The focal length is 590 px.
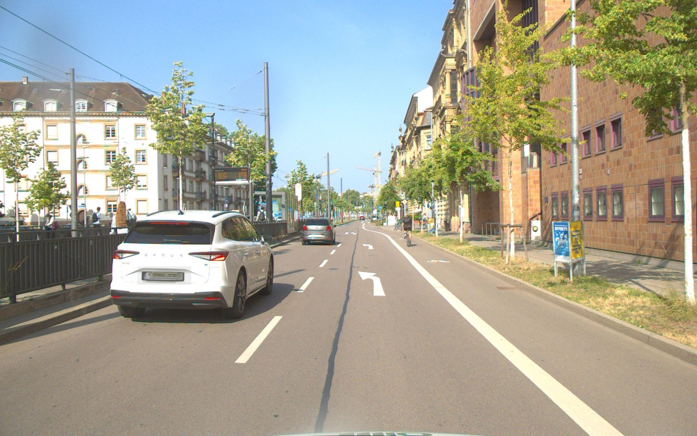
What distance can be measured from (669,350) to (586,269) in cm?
671

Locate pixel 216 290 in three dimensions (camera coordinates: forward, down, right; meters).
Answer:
(7.67, 0.95, -1.80)

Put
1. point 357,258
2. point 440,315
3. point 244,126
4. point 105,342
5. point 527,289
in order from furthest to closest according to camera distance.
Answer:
point 244,126, point 357,258, point 527,289, point 440,315, point 105,342

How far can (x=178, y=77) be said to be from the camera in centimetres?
1830

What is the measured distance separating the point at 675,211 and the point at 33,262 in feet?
45.0

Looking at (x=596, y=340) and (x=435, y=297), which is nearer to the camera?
(x=596, y=340)

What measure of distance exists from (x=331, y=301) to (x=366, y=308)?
3.46 feet

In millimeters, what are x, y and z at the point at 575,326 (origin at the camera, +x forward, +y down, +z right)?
(8403, 1529, 3172)

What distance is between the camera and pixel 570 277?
13.3 meters

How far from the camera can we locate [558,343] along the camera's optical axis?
7.33 m

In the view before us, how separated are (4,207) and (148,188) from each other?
17035 mm

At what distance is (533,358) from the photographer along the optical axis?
257 inches

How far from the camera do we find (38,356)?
651cm

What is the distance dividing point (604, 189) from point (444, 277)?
6696mm

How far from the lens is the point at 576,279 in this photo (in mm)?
12906

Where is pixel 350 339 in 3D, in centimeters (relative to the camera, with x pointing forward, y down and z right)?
(754, 154, -5)

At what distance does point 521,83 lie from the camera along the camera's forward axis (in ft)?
59.5

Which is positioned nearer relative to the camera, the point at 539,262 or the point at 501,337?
the point at 501,337

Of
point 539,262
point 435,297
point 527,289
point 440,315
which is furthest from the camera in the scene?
point 539,262

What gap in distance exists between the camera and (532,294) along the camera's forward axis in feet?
39.6

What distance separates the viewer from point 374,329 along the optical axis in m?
8.17

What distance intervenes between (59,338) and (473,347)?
17.3 feet

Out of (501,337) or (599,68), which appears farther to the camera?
(599,68)
